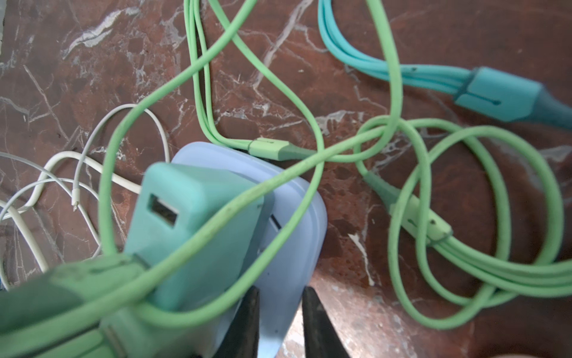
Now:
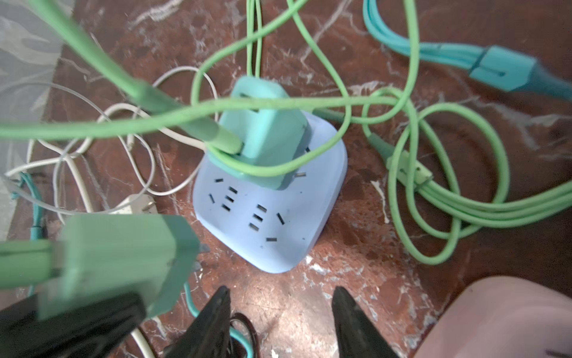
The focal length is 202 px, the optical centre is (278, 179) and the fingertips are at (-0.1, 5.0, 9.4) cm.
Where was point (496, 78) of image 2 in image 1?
[490, 106]
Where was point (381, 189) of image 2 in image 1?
[362, 244]
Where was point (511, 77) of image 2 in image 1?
[510, 107]
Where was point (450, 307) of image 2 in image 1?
out of view
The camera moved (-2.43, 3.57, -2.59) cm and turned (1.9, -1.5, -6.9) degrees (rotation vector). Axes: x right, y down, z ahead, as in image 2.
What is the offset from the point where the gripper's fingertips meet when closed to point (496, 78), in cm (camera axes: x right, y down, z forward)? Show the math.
In image 1: (490, 106)
Lens distortion: small
Corrected for the turn = (490, 106) rotated by (-1.9, 1.5, 6.9) degrees = (506, 138)
Disparity in y = 138 - 78 = 60 px
Pixels from centre = 138 - 179 = -41 px
Depth = (focal length × move down - pixels from centre × move ahead) / disparity = (202 × 3.57 - (-41) × (-2.59)) / 60 = (721.14 - 106.19) / 60 = 614.95 / 60 = 10.2 cm
Right of the camera ≈ 11.0 cm
Down from the camera ≈ -4.8 cm
Offset = (right, down, depth) - fingertips = (11.0, -4.8, 10.2) - (-0.1, 5.0, 9.4) = (11.1, -9.8, 0.8) cm
Between the fingers? no
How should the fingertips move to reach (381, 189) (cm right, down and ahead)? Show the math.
In image 1: (362, 244)
Lens distortion: small
Corrected for the turn = (362, 244) rotated by (-1.9, 1.5, 6.9) degrees = (360, 262)
Disparity in y = 262 - 189 = 73 px
Pixels from centre = 262 - 179 = 83 px
Depth = (focal length × move down - pixels from centre × move ahead) / disparity = (202 × 3.57 - 83 × (-2.59)) / 73 = (721.14 - (-214.97)) / 73 = 936.11 / 73 = 12.8 cm
Right of the camera = (x - centre x) × depth / focal length = (381 - 278) × 12.8 / 202 = 6.5 cm
Down from the camera = (y - centre y) × depth / focal length = (189 - 179) × 12.8 / 202 = 0.6 cm
Offset = (right, down, depth) - fingertips = (6.5, 0.6, 12.8) - (-0.1, 5.0, 9.4) = (6.6, -4.4, 3.4) cm
Between the fingers? no
